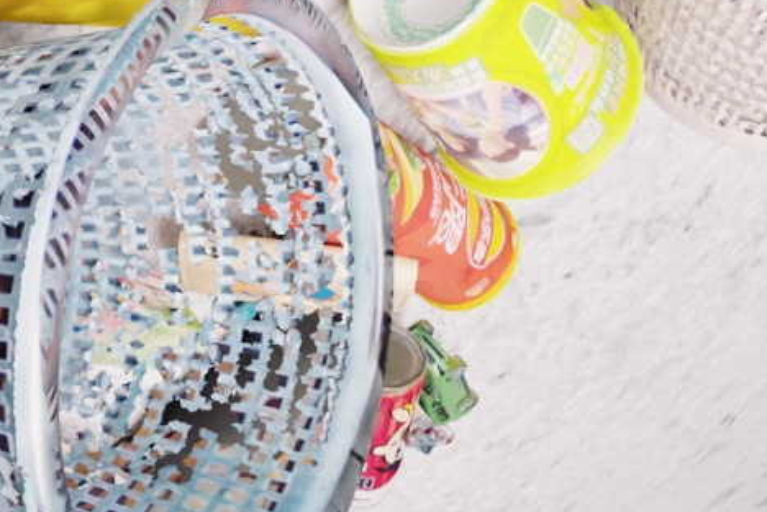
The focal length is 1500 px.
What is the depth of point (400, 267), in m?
0.74
